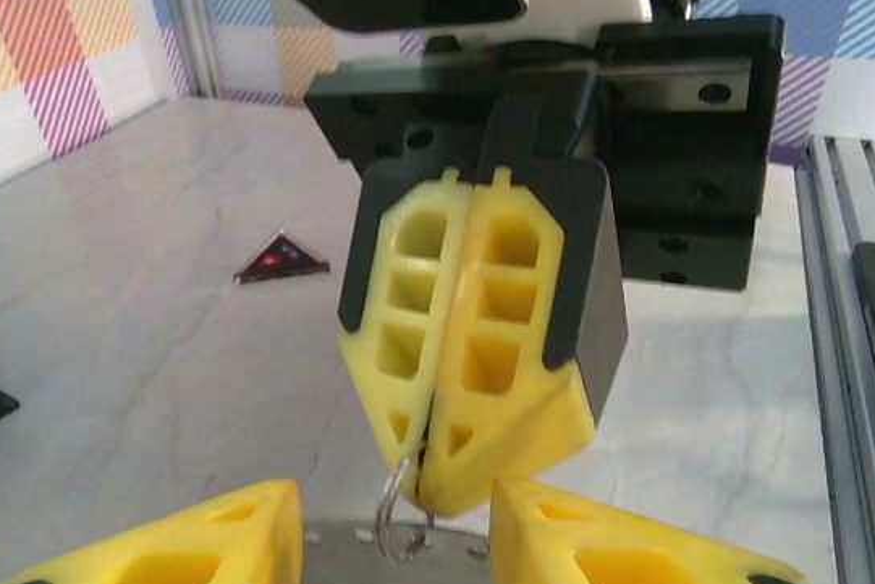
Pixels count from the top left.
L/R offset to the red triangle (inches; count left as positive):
3.2
